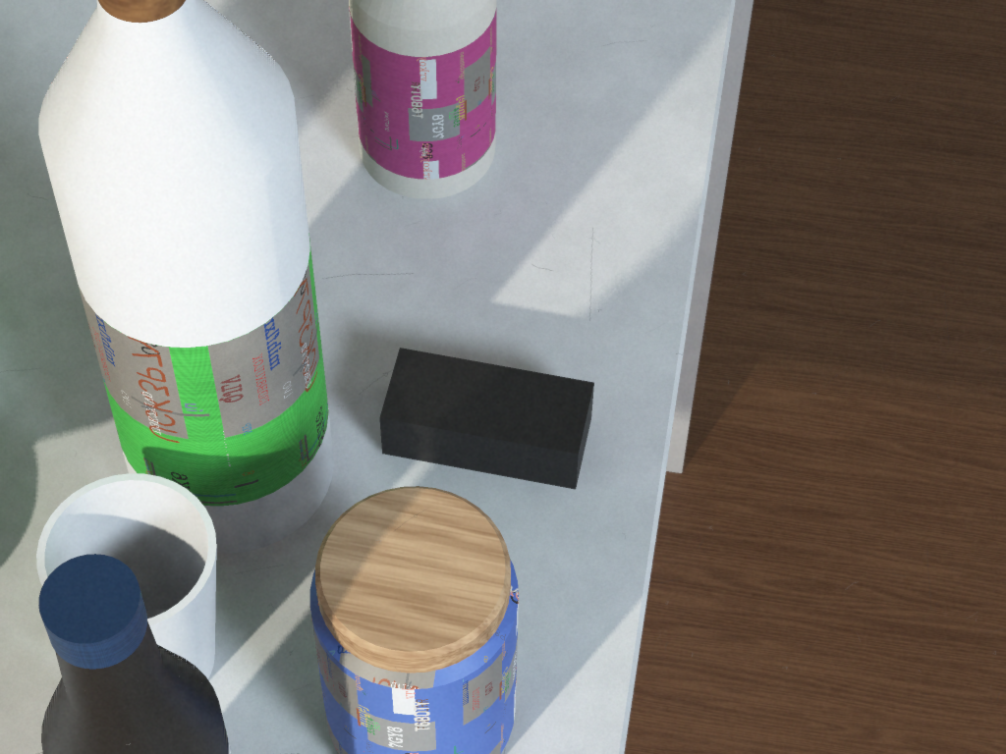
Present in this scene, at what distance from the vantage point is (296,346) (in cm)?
81.9

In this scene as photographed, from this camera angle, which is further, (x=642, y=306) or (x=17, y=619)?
(x=642, y=306)

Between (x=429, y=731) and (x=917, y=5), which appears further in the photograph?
(x=917, y=5)

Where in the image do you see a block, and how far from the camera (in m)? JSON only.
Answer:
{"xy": [486, 417], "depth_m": 0.915}

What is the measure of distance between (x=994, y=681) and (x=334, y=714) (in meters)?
0.963

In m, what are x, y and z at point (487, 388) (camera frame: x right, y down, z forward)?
(-0.007, 0.005, 0.923)

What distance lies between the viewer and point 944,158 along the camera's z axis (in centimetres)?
195.6

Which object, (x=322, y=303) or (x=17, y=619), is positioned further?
(x=322, y=303)

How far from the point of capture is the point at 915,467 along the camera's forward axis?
1.775 m

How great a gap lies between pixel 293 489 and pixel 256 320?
0.127m

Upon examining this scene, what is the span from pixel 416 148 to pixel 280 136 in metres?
0.258

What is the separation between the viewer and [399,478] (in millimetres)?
932

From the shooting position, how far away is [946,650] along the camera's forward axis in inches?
66.26

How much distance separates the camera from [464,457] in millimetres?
928

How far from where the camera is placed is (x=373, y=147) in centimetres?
100.2

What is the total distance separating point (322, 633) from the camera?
0.774 meters

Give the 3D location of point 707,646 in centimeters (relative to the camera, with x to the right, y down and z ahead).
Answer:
(16.0, 21.1, 168.3)

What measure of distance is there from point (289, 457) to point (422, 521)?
0.359 ft
